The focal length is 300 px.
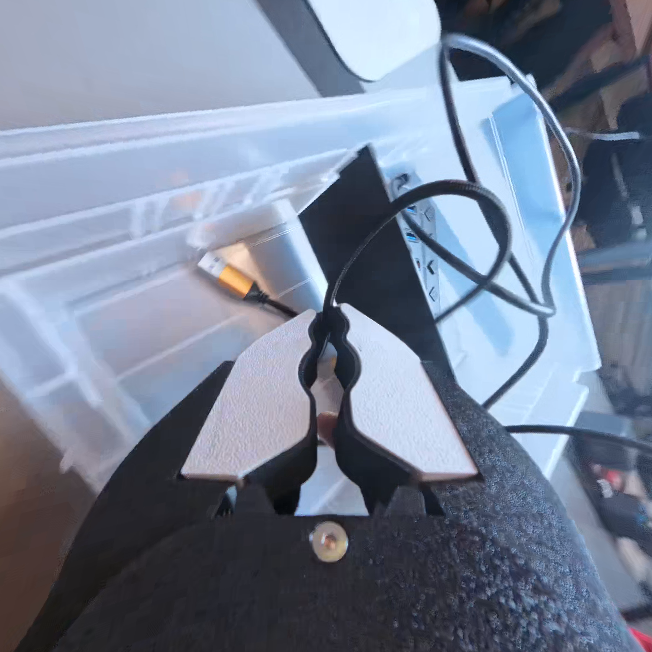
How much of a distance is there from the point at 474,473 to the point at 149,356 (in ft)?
0.50

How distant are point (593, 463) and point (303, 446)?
60.1 centimetres

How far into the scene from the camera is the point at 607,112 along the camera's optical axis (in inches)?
66.54

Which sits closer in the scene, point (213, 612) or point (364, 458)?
point (213, 612)

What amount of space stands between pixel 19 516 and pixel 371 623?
0.16 m

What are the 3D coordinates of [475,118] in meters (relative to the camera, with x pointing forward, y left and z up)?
(0.193, -0.096, 0.132)

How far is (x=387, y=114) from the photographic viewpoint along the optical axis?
120 mm

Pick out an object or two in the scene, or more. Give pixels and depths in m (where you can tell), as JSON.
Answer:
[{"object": "clear bin", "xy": [128, 160]}, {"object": "gold usb plug", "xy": [228, 276], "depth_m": 0.167}, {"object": "thin black usb cable", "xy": [363, 245]}]

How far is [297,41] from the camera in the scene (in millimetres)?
216

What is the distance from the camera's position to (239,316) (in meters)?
0.18

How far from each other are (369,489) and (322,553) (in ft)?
0.08

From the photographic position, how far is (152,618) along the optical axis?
1.61 inches

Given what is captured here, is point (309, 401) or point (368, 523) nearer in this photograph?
point (368, 523)

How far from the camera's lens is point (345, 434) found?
0.240 feet

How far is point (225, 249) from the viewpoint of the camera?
0.18 metres

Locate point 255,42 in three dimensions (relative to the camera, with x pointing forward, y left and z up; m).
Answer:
(0.198, 0.046, 0.183)

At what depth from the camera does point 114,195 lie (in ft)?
0.26

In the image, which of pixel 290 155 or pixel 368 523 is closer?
pixel 368 523
